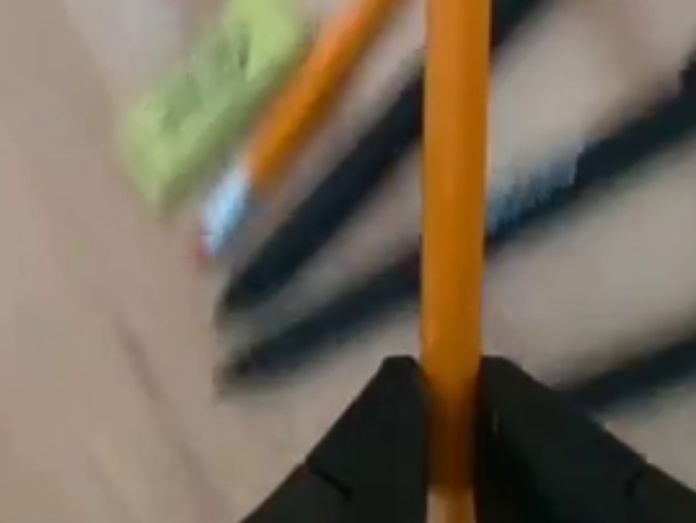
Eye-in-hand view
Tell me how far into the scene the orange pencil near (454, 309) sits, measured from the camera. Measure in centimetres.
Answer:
9.4
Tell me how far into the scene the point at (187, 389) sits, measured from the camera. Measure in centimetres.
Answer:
17.1
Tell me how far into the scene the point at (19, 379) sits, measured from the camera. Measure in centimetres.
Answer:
19.1
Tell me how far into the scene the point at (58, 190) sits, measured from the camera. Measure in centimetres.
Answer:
19.0
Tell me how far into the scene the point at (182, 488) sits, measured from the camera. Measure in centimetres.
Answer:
17.0
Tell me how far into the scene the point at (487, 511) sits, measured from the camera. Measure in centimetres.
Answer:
8.9
